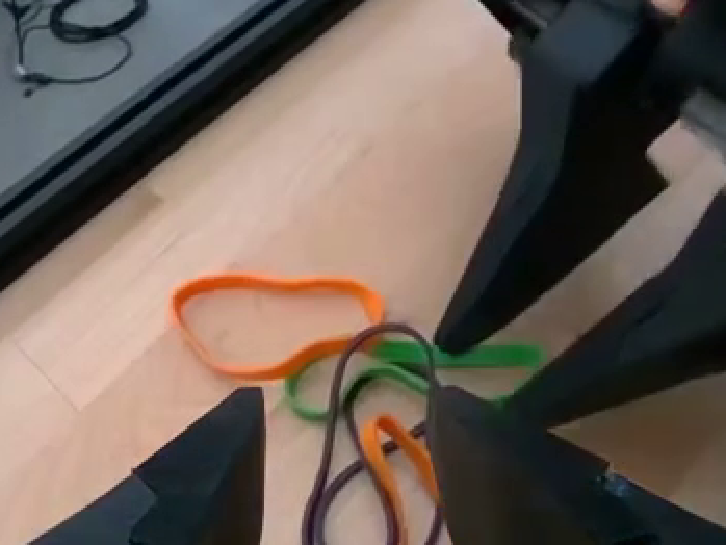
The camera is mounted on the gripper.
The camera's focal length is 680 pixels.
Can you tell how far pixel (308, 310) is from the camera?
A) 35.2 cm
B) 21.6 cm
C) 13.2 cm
B
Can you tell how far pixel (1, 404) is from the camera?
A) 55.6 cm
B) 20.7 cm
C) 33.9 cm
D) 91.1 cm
B
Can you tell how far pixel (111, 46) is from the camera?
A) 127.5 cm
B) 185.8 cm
B
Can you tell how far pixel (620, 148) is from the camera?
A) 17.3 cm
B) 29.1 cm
A
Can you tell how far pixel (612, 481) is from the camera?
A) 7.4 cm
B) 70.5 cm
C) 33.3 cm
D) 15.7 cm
A
